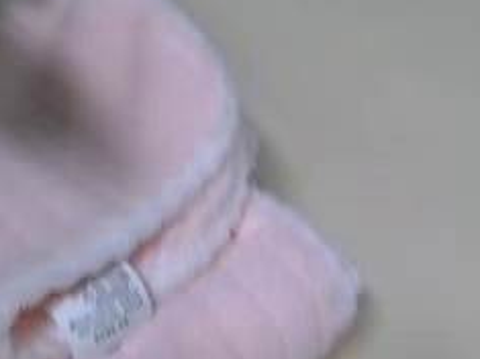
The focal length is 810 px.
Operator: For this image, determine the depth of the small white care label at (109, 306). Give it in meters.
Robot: 0.231 m
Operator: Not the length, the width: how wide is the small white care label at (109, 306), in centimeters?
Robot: 1.9 cm
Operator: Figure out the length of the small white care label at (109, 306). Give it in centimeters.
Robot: 2.8 cm
